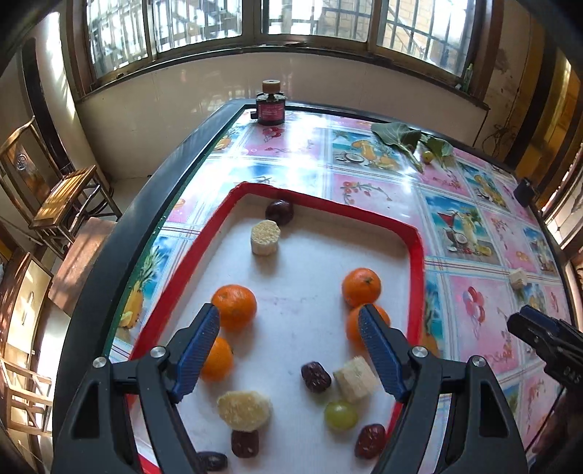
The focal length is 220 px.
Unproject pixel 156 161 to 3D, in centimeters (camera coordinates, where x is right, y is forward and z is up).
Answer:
(-93.3, 129.8, 59.6)

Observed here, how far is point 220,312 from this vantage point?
14.7 centimetres

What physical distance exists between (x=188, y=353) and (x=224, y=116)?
1.487 feet

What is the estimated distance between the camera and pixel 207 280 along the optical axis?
191 mm

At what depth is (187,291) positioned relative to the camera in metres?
0.177

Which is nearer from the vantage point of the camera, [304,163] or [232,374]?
[232,374]

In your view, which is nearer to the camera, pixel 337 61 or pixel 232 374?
pixel 232 374

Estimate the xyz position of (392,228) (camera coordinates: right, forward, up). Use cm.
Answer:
(10.3, 20.7, 1.9)

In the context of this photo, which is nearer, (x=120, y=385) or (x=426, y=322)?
(x=120, y=385)

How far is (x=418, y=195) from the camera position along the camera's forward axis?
27.5 centimetres

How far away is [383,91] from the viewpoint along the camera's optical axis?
84.2 centimetres

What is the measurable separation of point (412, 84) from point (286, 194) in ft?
3.629

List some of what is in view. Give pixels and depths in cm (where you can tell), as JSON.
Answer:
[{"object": "red-rimmed white tray", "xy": [415, 255], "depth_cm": 19.1}, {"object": "green grape", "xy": [340, 415], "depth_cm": 11.4}, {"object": "dark jar", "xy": [270, 106], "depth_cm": 34.4}, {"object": "wooden chair", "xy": [61, 204]}, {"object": "dark plum", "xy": [279, 211], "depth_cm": 21.4}]

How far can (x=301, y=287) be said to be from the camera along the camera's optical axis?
0.188 metres

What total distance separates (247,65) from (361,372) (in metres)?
1.193

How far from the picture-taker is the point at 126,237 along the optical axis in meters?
0.210

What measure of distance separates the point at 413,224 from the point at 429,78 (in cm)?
107.1

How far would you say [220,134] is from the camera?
0.351m
